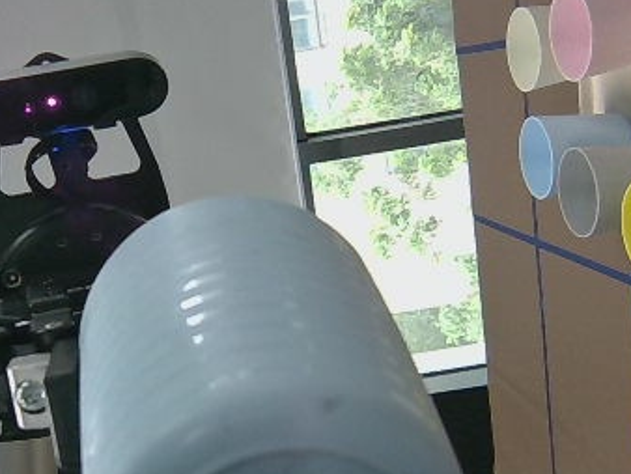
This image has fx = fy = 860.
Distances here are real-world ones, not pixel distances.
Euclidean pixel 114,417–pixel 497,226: 116.0 centimetres
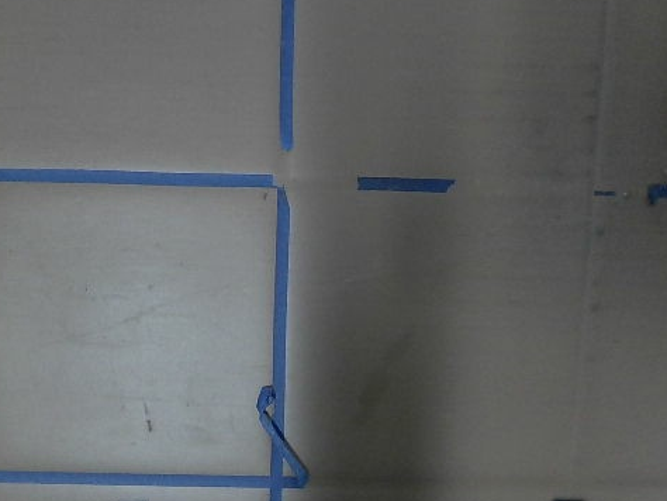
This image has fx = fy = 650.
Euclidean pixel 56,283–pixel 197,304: 10.9 centimetres
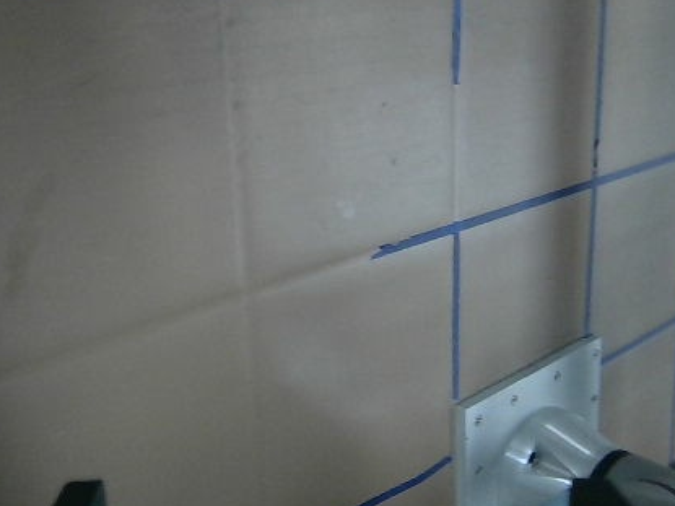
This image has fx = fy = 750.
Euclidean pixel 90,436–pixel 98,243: 12.9 centimetres
